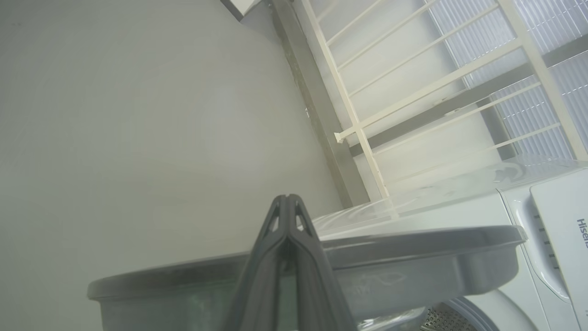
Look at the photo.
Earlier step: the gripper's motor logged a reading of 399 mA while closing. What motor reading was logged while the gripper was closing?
The motor reading logged was 399 mA.
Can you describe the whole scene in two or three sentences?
A dark gripper points into the view from the bottom, in front of a grey plastic basin-like container. To the right are a white front-loading appliance and a white barred railing, with window blinds beyond it. A plain grey surface fills most of the left side.
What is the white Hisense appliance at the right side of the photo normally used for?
Washing clothes
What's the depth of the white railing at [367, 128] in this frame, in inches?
45.7 inches.
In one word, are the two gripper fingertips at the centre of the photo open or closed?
Closed
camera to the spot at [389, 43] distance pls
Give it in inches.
40.1 inches.
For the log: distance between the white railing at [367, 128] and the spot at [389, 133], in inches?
4.2 inches.
